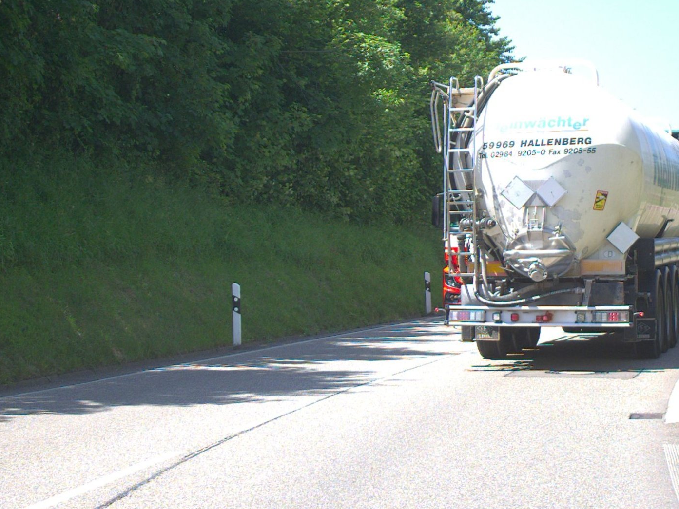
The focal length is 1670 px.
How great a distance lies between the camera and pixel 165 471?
11449mm

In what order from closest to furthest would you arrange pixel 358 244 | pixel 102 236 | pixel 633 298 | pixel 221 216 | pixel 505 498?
pixel 505 498 → pixel 633 298 → pixel 102 236 → pixel 221 216 → pixel 358 244

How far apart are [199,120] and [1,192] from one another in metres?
8.69

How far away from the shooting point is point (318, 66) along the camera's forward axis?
41.3 metres

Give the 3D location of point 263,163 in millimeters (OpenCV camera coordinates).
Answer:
(-1737, -2062, 38293)

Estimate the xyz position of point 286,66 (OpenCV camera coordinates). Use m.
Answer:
(-1.28, -4.52, 40.39)

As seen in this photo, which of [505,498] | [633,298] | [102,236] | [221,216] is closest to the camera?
[505,498]

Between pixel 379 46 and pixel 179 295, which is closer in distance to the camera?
pixel 179 295

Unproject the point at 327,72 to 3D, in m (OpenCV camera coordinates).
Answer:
(-0.30, -4.51, 41.63)

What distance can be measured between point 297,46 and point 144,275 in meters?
14.0

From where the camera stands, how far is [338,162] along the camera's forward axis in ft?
138

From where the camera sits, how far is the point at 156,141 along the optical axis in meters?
33.7

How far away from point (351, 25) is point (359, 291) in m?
7.97

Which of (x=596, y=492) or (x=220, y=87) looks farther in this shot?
(x=220, y=87)

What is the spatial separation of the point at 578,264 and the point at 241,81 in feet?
60.4

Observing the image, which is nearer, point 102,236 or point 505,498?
point 505,498

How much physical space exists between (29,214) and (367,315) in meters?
11.9

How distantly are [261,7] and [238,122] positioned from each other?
547cm

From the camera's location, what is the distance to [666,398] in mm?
17087

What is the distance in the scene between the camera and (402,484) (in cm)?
1091

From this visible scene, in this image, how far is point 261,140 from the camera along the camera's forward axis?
38.2 m

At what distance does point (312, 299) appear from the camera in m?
34.0

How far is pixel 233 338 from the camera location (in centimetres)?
2811
